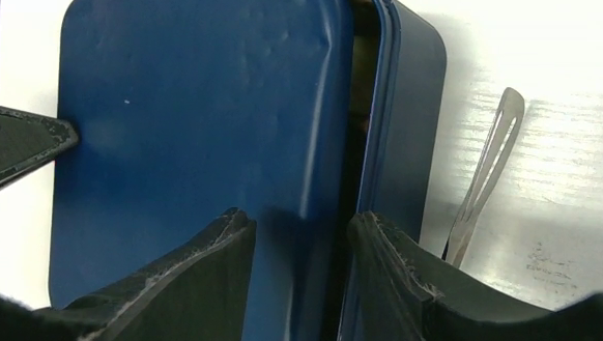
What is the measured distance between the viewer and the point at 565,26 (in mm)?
161

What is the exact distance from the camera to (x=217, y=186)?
16.7 centimetres

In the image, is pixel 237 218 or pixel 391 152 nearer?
pixel 237 218

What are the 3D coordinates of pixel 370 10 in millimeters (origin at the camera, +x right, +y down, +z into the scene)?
(22, -52, 144)

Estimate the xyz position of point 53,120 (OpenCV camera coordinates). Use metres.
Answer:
(-0.126, -0.025, 0.229)

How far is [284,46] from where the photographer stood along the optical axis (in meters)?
0.147

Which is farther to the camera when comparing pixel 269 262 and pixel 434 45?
pixel 434 45

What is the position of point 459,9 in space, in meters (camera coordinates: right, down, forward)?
(0.066, -0.067, 0.183)

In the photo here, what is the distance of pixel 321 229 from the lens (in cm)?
14.4

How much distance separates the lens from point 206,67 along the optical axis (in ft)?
0.557

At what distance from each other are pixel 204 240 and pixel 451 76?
0.421ft

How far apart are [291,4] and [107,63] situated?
0.111m

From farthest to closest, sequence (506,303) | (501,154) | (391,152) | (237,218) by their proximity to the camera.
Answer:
1. (501,154)
2. (391,152)
3. (237,218)
4. (506,303)

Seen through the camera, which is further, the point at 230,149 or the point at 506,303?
the point at 230,149

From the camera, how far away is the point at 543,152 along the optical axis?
0.549 feet

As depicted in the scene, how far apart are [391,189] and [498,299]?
0.276ft

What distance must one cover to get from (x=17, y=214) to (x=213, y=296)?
1.343ft

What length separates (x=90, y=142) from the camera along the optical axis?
22.5 cm

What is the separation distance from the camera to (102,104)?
216 mm

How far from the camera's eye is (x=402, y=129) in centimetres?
15.7

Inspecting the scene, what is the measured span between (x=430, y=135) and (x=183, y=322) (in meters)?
0.140

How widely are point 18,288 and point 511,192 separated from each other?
1.427 ft

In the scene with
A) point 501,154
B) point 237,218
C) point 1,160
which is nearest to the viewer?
point 237,218
